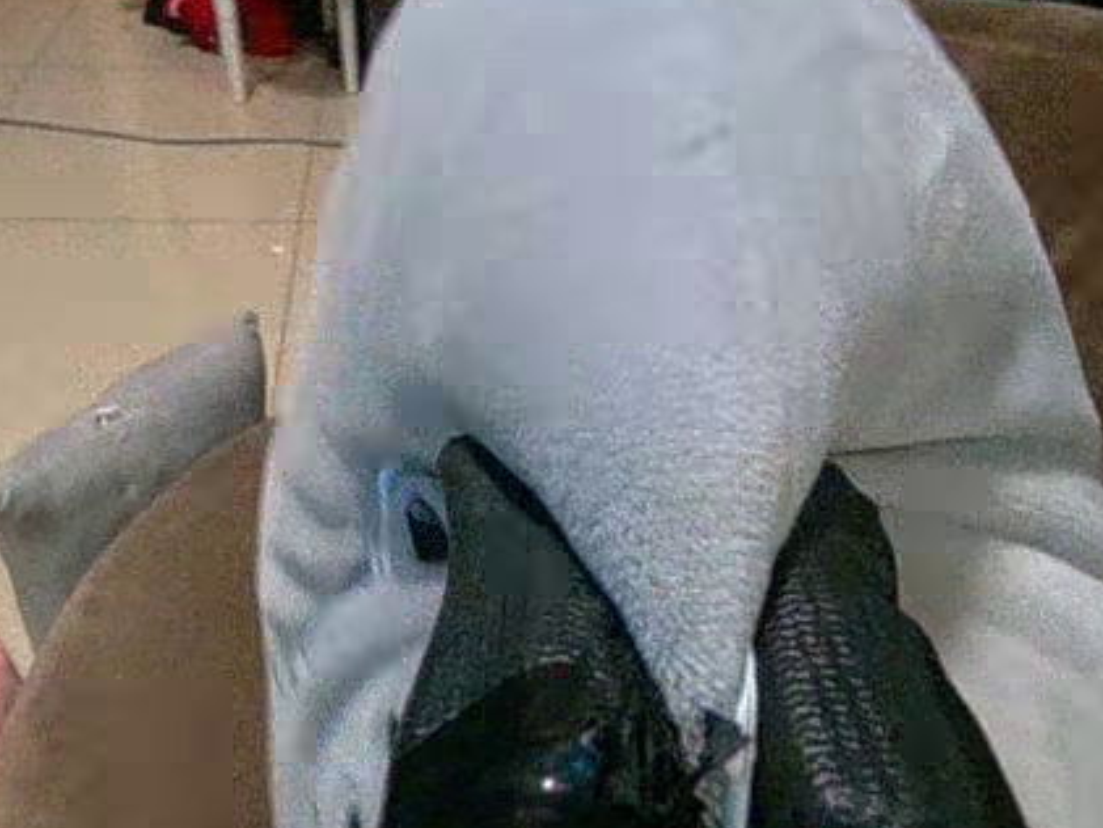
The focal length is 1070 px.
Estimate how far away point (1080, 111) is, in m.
0.538
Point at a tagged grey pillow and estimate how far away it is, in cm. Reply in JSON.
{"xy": [53, 509], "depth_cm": 71.1}
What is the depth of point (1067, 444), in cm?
14.5
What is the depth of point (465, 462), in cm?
7.7
